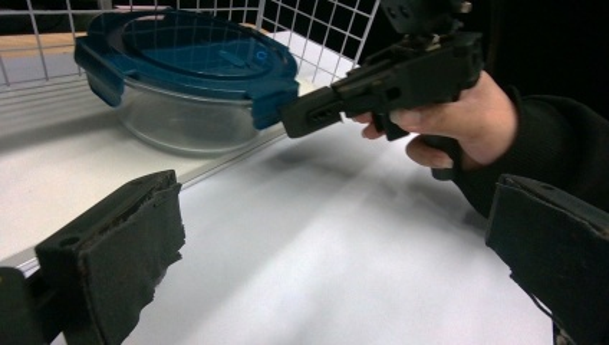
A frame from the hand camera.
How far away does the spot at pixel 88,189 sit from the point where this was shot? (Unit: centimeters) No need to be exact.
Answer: 19
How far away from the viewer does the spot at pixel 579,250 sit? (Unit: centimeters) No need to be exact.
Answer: 6
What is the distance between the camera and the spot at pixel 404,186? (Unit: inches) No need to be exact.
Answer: 12
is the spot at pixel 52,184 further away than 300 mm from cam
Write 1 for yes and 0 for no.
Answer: 0
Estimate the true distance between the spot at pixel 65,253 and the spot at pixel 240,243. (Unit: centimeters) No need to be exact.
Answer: 16
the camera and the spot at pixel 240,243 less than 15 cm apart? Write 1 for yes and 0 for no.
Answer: 0
